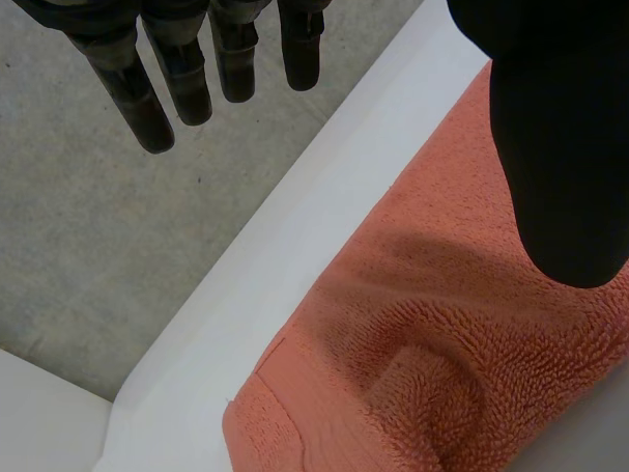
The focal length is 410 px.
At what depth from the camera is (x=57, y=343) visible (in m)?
0.594

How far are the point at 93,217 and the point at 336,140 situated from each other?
1.196ft

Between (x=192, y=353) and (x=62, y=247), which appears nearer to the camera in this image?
(x=192, y=353)

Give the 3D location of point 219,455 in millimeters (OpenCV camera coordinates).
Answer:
(-66, 153, 278)

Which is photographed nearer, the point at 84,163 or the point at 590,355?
the point at 590,355

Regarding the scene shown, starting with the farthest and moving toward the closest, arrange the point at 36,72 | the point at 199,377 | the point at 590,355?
1. the point at 36,72
2. the point at 199,377
3. the point at 590,355

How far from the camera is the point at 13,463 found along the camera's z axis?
414 mm

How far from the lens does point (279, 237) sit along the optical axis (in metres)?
0.482

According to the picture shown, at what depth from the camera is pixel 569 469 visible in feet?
0.416

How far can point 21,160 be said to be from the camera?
1.780 feet

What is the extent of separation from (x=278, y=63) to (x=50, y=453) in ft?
1.976

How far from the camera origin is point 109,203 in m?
0.589

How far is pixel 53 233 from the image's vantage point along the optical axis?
0.570 m

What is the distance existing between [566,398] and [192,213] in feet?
1.883

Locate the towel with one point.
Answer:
(447,353)

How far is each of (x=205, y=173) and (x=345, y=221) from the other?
34.0 cm

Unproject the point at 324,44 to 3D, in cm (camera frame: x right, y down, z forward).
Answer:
(1.7, -31.1, 66.2)

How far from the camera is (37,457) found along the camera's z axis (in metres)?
0.437
